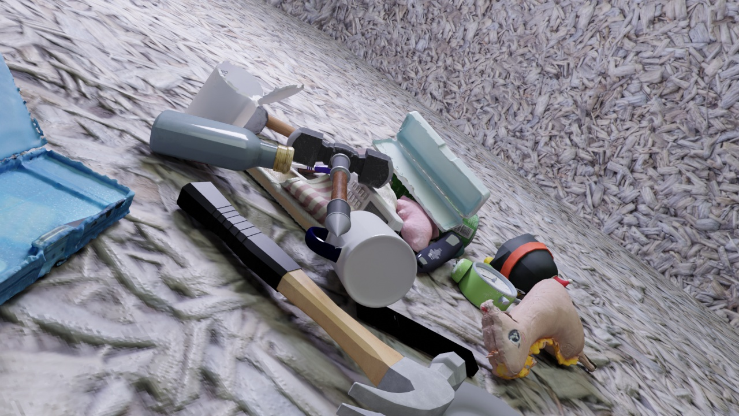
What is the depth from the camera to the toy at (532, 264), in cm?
90.1
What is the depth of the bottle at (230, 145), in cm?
64.2
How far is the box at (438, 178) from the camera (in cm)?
86.6
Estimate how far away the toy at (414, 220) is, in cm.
85.0
